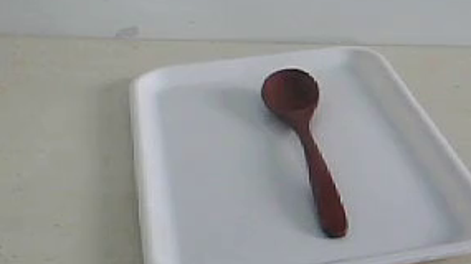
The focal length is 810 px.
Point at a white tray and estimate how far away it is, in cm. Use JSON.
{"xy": [223, 192], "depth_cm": 49.6}
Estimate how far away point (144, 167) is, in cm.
50.8
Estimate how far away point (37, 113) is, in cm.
58.6
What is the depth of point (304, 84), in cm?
57.8
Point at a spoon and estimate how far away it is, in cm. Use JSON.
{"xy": [290, 89], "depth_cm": 57.8}
